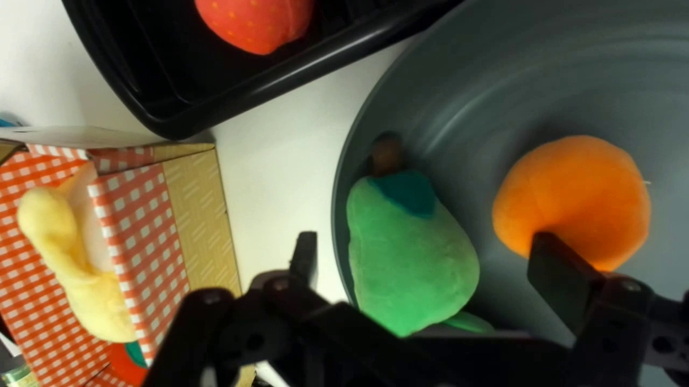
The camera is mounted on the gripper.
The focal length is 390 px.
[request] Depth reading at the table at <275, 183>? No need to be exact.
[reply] 262 mm
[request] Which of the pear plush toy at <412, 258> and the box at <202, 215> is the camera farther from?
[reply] the box
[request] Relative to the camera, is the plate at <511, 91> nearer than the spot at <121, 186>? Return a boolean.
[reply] true
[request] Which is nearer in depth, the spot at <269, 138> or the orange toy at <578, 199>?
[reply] the orange toy at <578, 199>
